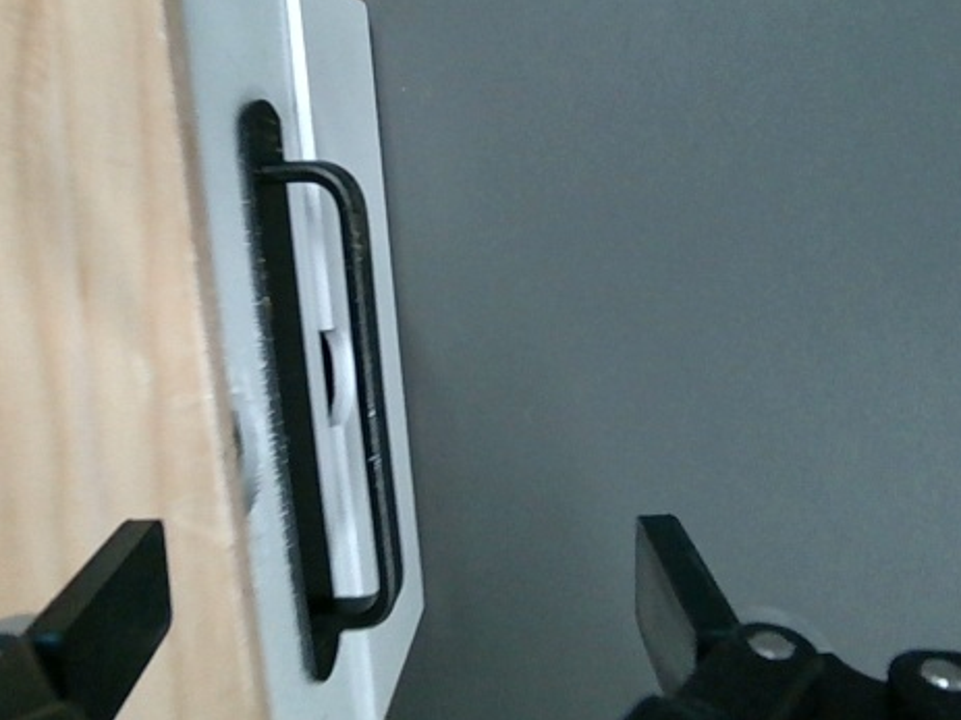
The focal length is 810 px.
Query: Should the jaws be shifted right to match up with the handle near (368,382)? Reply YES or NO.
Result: NO.
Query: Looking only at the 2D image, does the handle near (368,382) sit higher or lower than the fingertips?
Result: Higher.
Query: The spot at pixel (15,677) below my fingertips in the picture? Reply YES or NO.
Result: YES.
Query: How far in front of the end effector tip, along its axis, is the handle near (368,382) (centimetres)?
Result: 12 centimetres.
